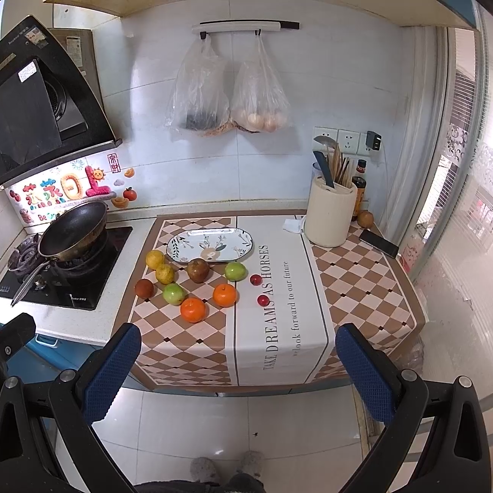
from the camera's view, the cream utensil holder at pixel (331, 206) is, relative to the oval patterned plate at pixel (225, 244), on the right.
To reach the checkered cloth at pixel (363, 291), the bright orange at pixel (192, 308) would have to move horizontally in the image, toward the right.
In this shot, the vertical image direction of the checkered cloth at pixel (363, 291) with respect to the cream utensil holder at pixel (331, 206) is down.
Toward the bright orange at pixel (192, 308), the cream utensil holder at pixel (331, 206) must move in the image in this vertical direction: down.
